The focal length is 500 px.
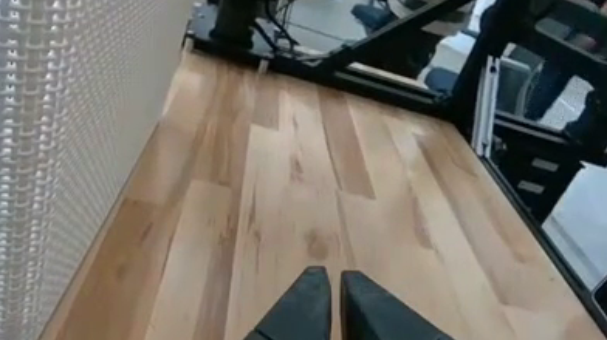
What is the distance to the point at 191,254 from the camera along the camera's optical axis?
1.124 feet

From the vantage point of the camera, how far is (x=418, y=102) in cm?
78.2

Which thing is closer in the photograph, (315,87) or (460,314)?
(460,314)

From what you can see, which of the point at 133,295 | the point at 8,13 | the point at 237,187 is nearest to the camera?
the point at 8,13

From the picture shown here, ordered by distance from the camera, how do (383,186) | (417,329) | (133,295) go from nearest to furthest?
1. (417,329)
2. (133,295)
3. (383,186)

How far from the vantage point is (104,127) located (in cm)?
24.2

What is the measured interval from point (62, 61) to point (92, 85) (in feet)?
0.122

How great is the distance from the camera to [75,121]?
0.620ft

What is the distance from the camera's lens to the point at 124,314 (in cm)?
28.0

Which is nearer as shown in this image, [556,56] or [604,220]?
[556,56]

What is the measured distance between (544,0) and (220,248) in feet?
2.068

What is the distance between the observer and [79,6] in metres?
0.157

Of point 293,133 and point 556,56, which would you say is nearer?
point 293,133

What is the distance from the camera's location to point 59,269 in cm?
24.3

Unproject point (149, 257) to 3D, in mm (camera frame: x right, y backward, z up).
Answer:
(-102, -327, -58)

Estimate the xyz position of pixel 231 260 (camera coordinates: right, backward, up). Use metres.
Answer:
(-0.051, -0.349, -0.064)

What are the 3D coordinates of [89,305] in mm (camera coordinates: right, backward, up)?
(-122, -278, -77)

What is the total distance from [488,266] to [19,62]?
1.334ft

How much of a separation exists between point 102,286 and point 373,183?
0.304m

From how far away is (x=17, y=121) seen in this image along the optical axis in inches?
6.39

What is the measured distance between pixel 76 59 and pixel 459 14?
0.711 m

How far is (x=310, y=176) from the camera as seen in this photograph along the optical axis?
494 millimetres

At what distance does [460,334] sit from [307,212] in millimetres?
159
